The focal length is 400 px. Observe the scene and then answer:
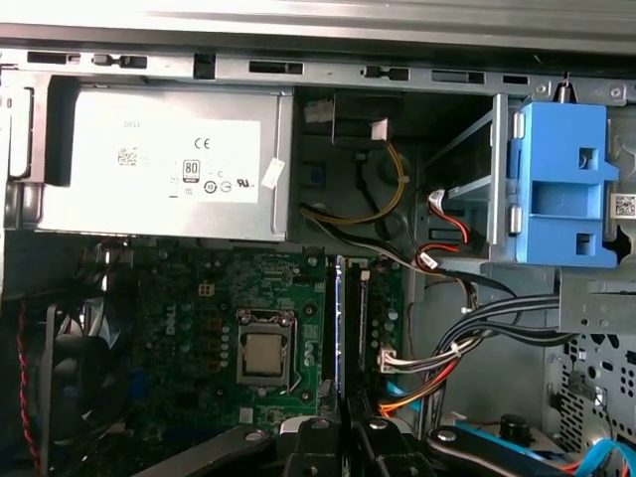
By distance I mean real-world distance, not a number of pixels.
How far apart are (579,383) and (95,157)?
15.29 inches

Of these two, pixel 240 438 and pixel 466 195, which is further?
pixel 466 195

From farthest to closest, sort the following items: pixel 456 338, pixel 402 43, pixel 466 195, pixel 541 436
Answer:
pixel 541 436
pixel 456 338
pixel 466 195
pixel 402 43

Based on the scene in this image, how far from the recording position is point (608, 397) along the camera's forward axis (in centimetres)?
29.5

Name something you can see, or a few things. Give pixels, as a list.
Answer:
- ram (340, 328)

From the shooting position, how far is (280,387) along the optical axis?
342mm

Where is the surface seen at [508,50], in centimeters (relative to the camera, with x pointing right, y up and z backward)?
(9.4, 9.5, -19.0)

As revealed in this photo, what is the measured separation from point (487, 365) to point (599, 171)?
0.757 feet

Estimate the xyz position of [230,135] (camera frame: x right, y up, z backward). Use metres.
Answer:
(-0.045, 0.056, -0.205)

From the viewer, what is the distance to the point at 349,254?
0.350m

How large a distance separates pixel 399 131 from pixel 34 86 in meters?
0.246

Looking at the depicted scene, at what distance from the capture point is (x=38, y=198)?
7.97 inches

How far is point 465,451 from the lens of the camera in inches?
3.91

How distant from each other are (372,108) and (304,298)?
187mm

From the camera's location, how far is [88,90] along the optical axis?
0.670 ft

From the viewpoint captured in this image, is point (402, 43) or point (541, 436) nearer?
point (402, 43)

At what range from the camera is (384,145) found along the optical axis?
0.209 metres

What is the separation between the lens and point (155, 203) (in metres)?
0.204
